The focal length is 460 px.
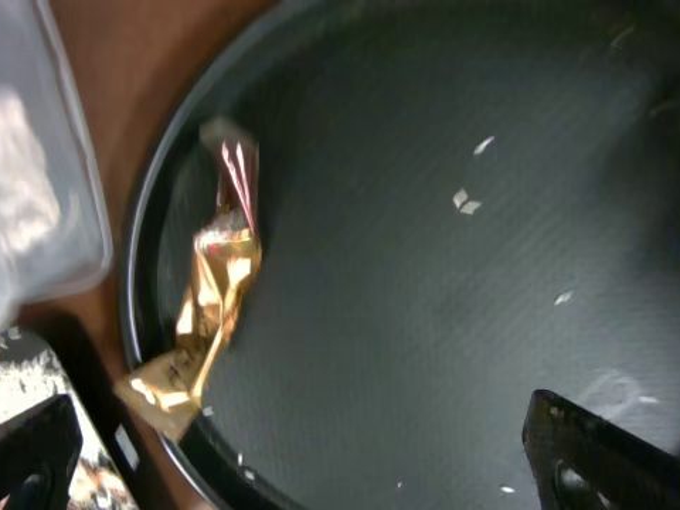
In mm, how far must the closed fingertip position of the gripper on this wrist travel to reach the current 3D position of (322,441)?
200

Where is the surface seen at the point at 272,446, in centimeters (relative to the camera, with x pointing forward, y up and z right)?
(27.8, -11.8, -4.1)

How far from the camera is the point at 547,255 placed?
26.0 centimetres

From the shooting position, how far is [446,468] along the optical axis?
11.24 inches

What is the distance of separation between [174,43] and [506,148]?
0.18 meters

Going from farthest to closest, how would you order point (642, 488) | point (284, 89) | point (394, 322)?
point (394, 322), point (284, 89), point (642, 488)

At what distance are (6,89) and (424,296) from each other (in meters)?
0.26

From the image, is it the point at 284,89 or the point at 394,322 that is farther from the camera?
the point at 394,322

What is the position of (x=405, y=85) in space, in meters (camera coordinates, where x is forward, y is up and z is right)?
(0.240, 0.087, 0.034)

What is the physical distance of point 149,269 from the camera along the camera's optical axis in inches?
9.70

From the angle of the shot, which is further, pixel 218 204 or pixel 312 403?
pixel 312 403

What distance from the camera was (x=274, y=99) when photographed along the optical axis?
0.24 m

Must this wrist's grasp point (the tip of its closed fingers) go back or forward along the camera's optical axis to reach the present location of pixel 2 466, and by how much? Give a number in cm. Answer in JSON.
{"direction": "back", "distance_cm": 2.7}

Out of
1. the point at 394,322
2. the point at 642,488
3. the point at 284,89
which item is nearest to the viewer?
the point at 642,488

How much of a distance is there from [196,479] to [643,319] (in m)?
0.28

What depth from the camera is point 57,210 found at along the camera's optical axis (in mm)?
248

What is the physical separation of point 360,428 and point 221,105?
0.20 meters

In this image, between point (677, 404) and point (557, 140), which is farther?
point (677, 404)

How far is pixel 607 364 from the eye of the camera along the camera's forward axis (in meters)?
0.28

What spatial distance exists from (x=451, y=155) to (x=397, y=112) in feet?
0.12

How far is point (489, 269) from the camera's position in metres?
0.26

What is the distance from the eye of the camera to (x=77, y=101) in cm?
23.9

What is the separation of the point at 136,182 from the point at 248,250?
68 mm

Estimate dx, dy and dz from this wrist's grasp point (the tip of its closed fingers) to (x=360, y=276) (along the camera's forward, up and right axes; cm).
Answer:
(16.6, 2.2, 1.9)

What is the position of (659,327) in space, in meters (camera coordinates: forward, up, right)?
(0.272, -0.041, 0.180)

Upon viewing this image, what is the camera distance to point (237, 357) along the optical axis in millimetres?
266

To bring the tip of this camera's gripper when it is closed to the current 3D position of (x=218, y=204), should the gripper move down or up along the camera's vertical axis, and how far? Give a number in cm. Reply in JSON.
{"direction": "up", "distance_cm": 6.1}
